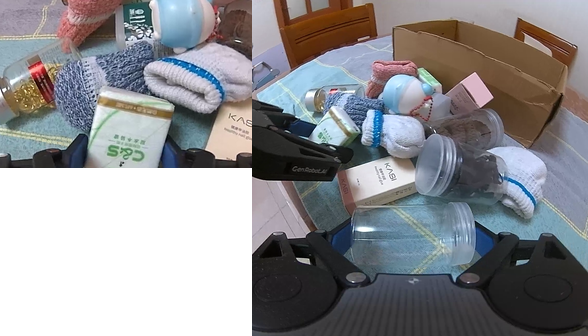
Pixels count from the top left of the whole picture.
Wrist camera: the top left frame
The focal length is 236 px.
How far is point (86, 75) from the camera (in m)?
0.153
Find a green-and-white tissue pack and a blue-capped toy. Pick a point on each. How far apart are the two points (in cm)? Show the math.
Green-and-white tissue pack: pixel (127, 143), depth ≈ 12.9 cm
Blue-capped toy: pixel (178, 18), depth ≈ 15.0 cm
Difference across the image ≈ 8.4 cm
Depth difference = 15.0 − 12.9 = 2.1 cm
Distance = √(difference across the image² + depth difference²) = √(8.4² + 2.1²) = 8.7 cm
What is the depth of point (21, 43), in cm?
25.7
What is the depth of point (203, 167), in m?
0.084
